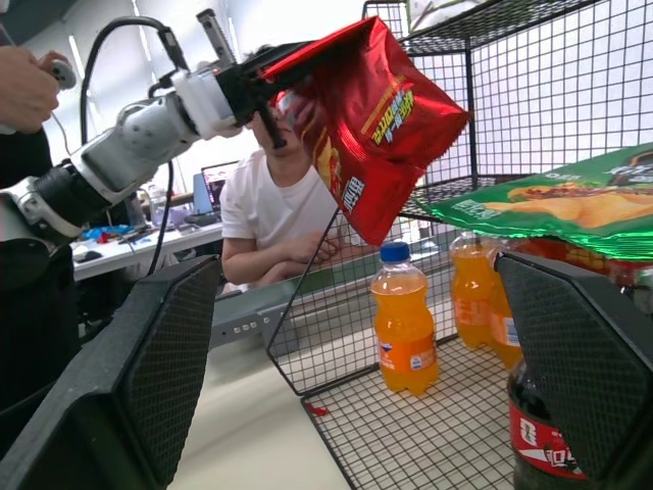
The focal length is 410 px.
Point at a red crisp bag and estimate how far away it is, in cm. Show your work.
Pixel: (370, 119)
Endpoints: (328, 37), (416, 181)
Apparent span = √((416 − 328)² + (181 − 37)²) = 169 px
Actual span ≈ 12.1 cm
Distance = focal length × actual span / apparent span = 410 × 12.1 / 169 = 29.4 cm
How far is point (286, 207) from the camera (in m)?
1.061
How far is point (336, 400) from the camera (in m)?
0.435
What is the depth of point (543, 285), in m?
0.082
